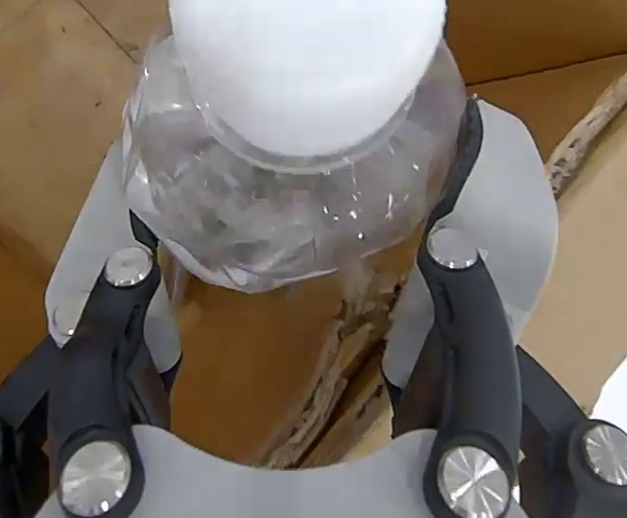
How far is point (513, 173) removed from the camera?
0.09 m

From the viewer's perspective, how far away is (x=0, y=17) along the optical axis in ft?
0.75

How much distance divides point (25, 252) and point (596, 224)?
251 millimetres

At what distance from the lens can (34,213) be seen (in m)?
0.26

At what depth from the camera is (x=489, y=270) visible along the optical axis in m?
0.09

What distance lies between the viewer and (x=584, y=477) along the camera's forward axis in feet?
0.26

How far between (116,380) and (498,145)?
2.93 inches

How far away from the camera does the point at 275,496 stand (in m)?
0.07

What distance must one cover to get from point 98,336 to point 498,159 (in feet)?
0.24

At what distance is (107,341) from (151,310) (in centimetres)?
1.0

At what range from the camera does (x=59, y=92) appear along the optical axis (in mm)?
245

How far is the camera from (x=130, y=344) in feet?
0.27

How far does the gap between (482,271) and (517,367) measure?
1.4 cm

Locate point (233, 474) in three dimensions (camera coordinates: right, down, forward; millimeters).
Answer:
(-11, 26, 71)

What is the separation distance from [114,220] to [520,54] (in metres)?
0.17

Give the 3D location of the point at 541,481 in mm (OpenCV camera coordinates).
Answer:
(33, 32, 84)

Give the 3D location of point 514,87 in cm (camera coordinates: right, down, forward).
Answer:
(8.0, -6.8, 20.0)

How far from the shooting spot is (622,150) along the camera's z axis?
0.464 ft
